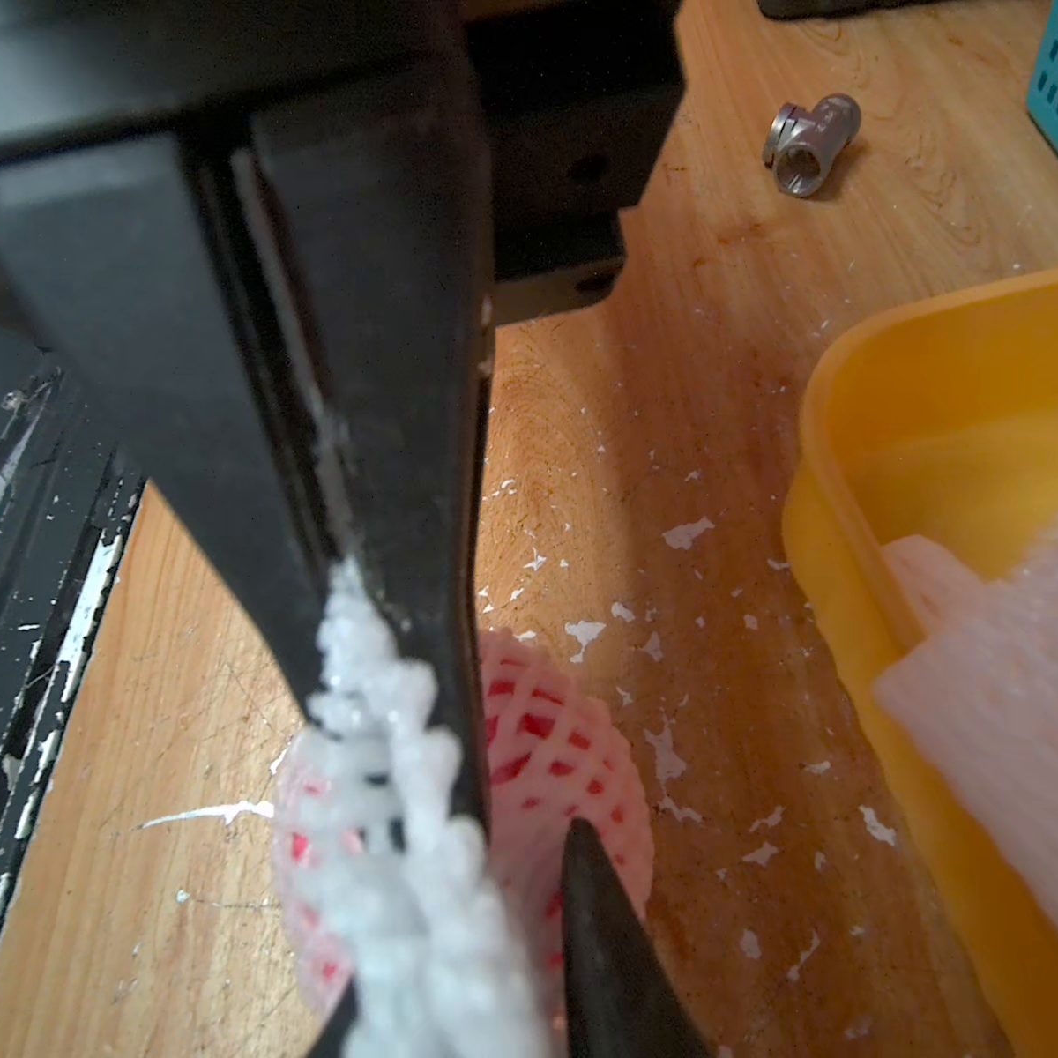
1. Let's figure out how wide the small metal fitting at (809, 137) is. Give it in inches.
1.3
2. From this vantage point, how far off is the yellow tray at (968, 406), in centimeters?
20.3
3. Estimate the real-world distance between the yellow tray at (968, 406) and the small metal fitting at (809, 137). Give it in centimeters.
15.1
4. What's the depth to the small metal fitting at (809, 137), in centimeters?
27.7
